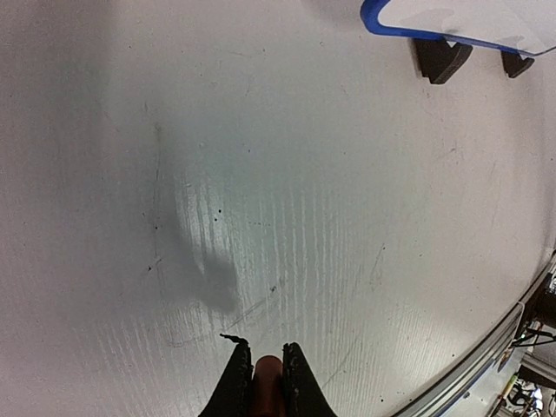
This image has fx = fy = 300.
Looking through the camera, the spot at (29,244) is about 8.2 cm away.
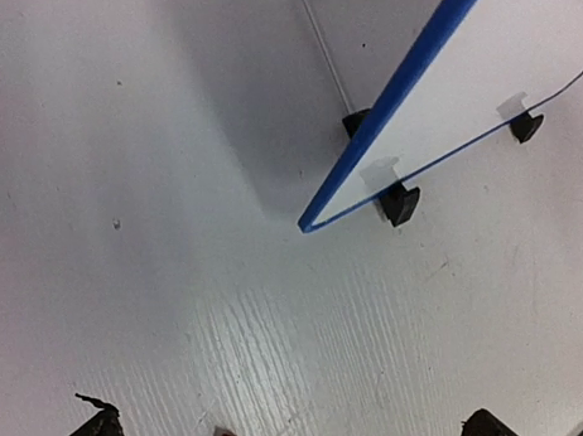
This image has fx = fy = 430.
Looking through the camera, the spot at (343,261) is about 26.2 cm away.
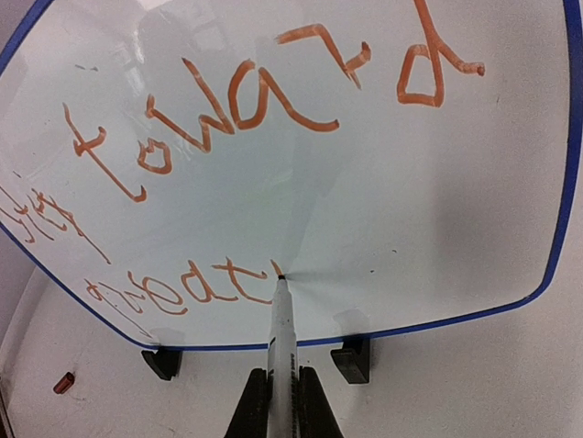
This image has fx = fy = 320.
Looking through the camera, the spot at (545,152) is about 7.8 cm away.
